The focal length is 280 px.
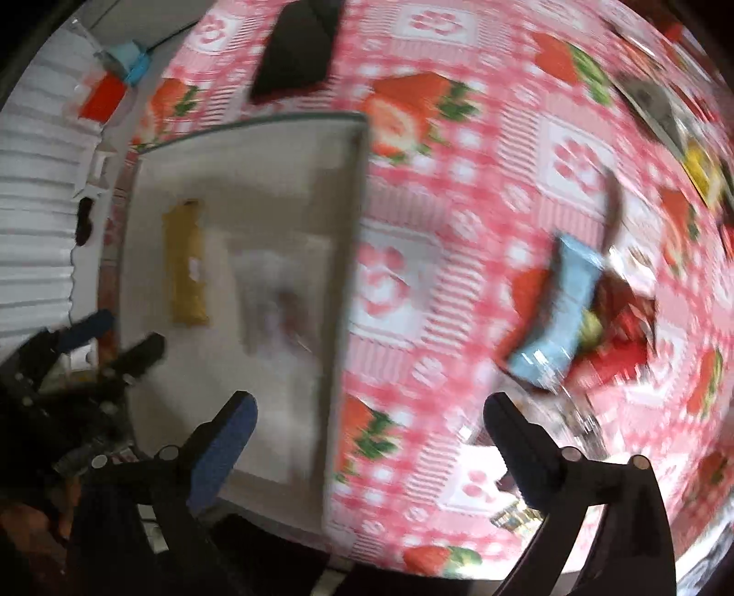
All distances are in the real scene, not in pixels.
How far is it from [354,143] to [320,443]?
203mm

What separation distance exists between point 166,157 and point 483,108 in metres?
0.252

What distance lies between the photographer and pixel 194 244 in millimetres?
171

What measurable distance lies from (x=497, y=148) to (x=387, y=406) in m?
0.184

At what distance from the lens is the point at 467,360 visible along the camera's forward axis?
6.48 inches

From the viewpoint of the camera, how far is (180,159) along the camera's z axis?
176mm

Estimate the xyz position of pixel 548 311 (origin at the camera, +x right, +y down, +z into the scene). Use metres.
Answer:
(0.108, -0.001, 0.146)

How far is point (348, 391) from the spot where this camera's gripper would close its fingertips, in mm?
54

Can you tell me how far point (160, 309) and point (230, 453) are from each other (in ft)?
0.586

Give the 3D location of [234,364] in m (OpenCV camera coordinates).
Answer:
(-0.096, 0.037, 0.184)

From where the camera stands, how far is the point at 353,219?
0.542ft

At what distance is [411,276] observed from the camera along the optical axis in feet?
0.546

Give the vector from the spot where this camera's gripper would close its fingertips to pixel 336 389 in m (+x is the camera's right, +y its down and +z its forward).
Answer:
(-0.022, 0.012, 0.045)

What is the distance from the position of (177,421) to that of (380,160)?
0.271 metres

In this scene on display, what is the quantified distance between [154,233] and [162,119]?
12.0 centimetres

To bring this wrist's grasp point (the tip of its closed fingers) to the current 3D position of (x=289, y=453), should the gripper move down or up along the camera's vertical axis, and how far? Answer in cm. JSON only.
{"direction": "down", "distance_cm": 6.8}

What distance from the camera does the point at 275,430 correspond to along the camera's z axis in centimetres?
18.5

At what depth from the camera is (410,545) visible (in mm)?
183

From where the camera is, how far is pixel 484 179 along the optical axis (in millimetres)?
153

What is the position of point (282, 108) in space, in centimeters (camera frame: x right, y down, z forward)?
(-6.7, -15.7, 16.9)

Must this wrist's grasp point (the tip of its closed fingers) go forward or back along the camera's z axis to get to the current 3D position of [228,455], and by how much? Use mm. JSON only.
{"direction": "back", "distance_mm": 52}

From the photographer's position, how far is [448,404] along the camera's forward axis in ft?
0.554
